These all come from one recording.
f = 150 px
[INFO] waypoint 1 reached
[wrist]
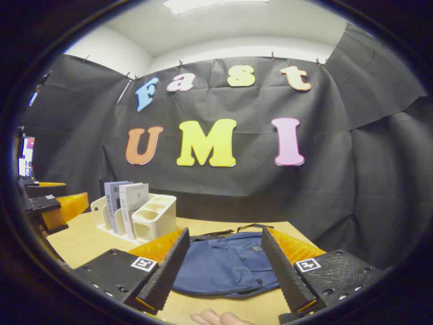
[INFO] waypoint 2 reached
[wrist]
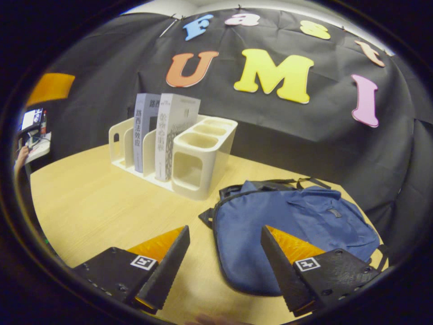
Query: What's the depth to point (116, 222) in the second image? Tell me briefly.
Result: The camera is 22.4 cm from point (116, 222) in the second image.
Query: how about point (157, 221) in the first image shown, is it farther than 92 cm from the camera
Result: nope
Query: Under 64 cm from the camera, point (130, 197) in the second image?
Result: yep
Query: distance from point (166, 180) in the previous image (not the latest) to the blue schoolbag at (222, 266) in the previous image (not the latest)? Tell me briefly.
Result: Roughly 67.0 cm in a straight line.
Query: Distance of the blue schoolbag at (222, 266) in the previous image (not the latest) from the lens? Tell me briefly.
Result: Roughly 30.0 cm from the viewpoint.
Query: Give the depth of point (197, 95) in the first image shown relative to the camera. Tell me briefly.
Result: Its depth is about 90.8 cm.
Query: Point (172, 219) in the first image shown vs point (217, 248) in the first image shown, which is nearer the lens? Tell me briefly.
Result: That would be point (217, 248) in the first image shown.
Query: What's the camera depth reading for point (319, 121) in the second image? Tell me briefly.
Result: Roughly 51.2 cm from the viewpoint.
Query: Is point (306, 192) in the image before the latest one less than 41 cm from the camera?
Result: nope
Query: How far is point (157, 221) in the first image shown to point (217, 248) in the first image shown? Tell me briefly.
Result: ~22.2 cm
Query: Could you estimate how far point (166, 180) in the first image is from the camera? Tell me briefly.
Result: Approximately 86.0 cm.
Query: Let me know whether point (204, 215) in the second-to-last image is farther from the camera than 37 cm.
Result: yep
